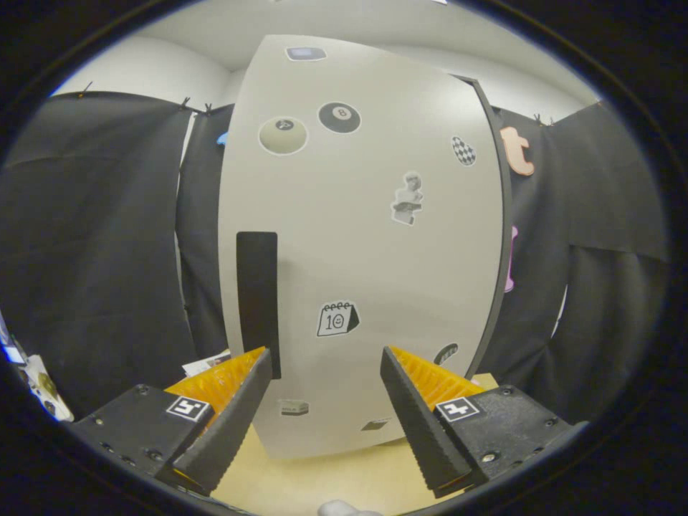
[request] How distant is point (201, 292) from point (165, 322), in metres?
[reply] 0.241 metres
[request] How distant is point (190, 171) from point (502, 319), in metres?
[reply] 1.495 metres
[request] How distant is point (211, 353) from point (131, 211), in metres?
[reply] 0.794 metres
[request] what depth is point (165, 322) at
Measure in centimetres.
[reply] 72.4 centimetres
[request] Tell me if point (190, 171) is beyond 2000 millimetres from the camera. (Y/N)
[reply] N
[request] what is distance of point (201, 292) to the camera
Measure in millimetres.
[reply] 821 millimetres
